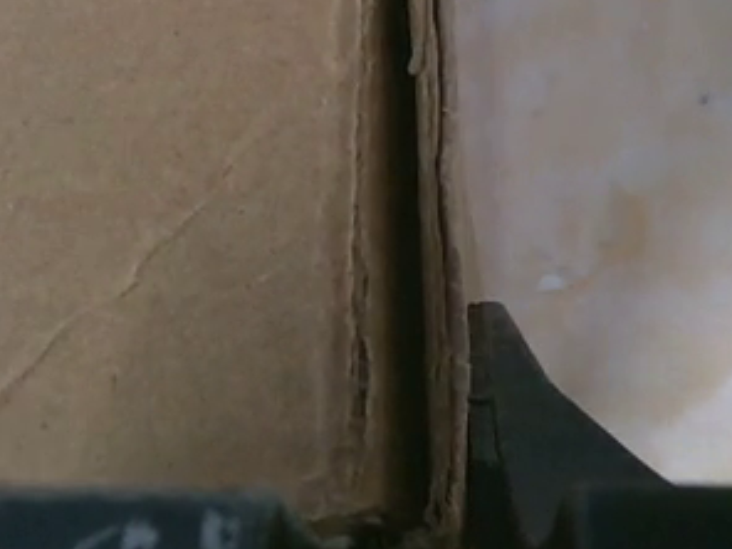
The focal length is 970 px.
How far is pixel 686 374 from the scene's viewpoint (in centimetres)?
23.2

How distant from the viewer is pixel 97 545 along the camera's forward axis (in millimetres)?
35

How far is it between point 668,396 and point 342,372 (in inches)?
6.65

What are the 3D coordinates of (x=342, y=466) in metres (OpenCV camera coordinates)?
(-0.002, 0.016, 0.084)

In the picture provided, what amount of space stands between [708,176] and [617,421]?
0.225 ft

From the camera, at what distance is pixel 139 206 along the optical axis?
0.316 ft

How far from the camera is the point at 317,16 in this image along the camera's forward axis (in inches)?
3.87

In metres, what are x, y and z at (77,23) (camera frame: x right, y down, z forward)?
(-0.030, -0.027, 0.105)

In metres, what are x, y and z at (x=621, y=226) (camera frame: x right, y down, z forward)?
(0.063, -0.012, 0.235)

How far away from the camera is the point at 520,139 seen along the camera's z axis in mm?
248

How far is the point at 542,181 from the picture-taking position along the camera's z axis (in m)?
0.246

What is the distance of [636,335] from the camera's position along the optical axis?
0.782 ft

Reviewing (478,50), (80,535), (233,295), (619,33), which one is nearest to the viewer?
(80,535)

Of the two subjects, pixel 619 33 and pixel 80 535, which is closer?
pixel 80 535

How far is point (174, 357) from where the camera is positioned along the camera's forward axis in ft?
0.297

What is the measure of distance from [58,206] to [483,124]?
0.559 ft

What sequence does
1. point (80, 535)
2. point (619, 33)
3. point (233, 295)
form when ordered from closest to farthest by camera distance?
point (80, 535) < point (233, 295) < point (619, 33)

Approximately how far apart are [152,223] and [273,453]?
1.01 inches

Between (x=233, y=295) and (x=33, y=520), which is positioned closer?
(x=33, y=520)

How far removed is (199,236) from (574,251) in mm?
166

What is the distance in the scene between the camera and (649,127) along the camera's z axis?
225 millimetres

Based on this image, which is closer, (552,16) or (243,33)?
(243,33)
